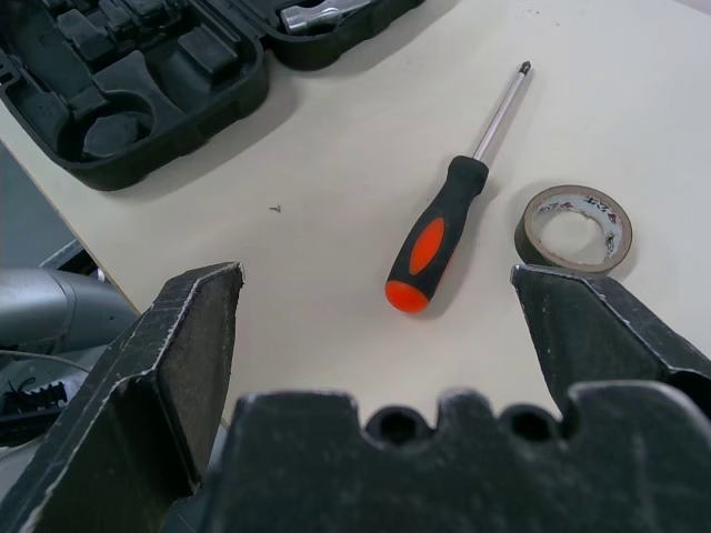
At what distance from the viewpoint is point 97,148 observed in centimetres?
25.9

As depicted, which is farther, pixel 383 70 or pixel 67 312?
pixel 67 312

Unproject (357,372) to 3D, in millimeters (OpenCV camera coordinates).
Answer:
(3, 53, 212)

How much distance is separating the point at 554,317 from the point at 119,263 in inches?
9.19

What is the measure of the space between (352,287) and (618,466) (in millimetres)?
191

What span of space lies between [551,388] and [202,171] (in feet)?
0.779

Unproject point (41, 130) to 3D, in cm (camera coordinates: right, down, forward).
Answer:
(-18.6, -7.9, 26.1)

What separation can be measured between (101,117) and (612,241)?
1.001 ft

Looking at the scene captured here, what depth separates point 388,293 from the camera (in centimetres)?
21.0

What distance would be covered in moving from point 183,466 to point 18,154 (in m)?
0.311

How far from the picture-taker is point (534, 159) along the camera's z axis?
250 millimetres

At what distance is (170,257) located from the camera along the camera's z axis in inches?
9.66

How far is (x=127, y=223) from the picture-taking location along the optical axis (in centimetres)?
25.5

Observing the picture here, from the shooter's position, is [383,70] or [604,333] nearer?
[604,333]

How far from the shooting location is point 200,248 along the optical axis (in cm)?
24.7

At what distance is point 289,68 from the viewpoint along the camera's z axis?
0.300m

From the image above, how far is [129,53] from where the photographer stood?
305 millimetres

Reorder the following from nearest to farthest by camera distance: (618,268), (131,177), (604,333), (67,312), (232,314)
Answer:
(604,333) < (232,314) < (618,268) < (131,177) < (67,312)

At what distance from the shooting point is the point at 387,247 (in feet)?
0.786

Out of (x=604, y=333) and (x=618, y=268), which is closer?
(x=604, y=333)

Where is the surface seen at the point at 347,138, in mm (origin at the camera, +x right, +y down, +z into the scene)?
(-3, -77, 271)

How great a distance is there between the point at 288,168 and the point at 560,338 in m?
0.211

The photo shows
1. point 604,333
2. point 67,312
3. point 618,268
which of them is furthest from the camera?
point 67,312
